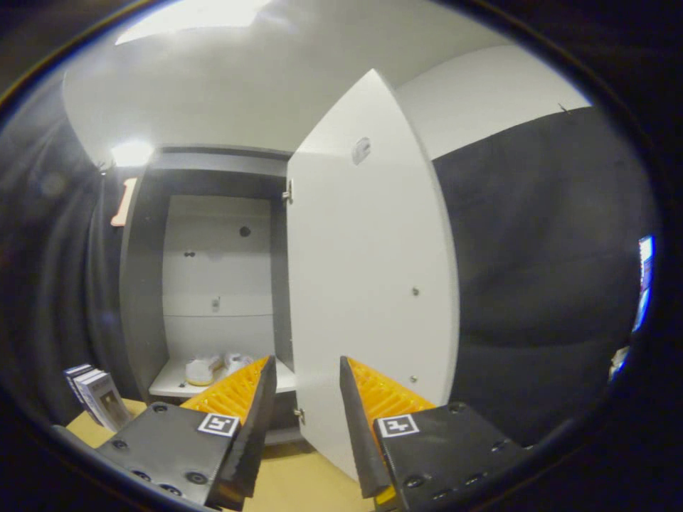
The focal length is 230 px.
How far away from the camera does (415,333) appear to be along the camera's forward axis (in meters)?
0.192

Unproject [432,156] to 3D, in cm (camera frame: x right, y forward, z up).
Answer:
(50.9, 110.3, 62.6)

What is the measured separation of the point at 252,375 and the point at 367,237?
20.0 centimetres

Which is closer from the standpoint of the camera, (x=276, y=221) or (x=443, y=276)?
(x=443, y=276)

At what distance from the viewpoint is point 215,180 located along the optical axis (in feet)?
1.663

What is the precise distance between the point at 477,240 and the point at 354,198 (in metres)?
0.746

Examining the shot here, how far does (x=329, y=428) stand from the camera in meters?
0.301

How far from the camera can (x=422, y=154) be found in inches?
7.52

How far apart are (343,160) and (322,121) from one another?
153mm

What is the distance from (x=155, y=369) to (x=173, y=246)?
0.422m

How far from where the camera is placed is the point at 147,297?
38.7cm

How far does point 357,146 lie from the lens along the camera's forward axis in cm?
27.9

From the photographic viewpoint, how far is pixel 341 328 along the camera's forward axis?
297 mm

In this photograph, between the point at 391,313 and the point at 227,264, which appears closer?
the point at 391,313

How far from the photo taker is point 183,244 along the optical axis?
1.955 feet

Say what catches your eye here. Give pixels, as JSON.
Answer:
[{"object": "tan floor", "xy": [297, 483]}]

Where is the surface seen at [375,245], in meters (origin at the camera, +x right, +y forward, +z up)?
(0.037, 0.249, 0.013)

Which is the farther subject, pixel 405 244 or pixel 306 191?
pixel 306 191
